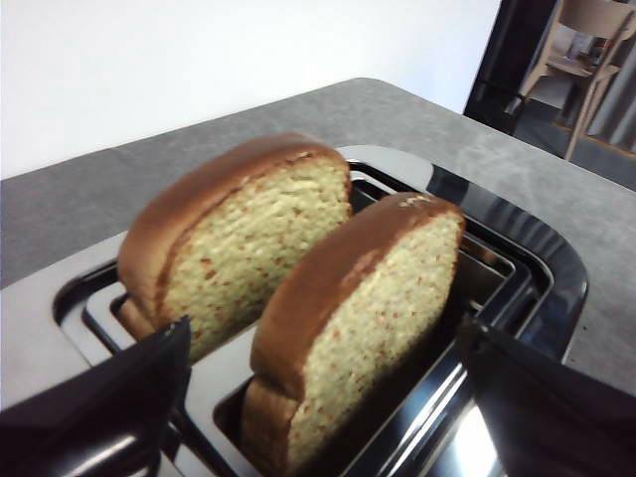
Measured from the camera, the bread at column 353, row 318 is 12.7 centimeters away.
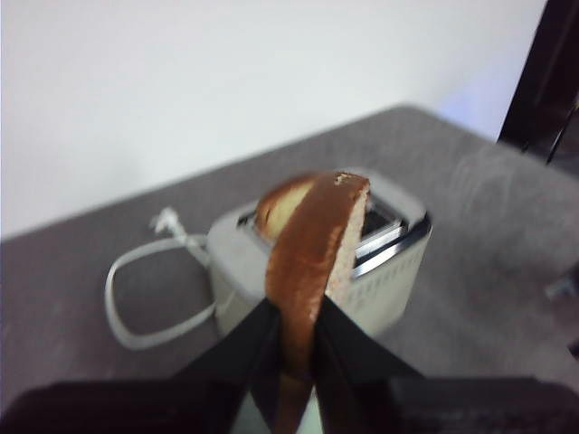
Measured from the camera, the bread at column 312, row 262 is 10.4 centimeters away.
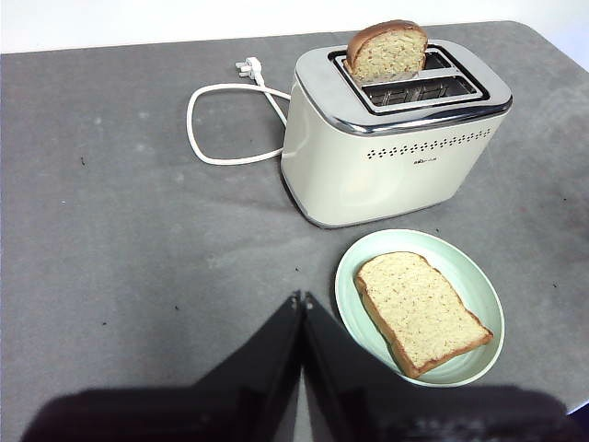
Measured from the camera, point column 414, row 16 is 94.3 centimeters away.
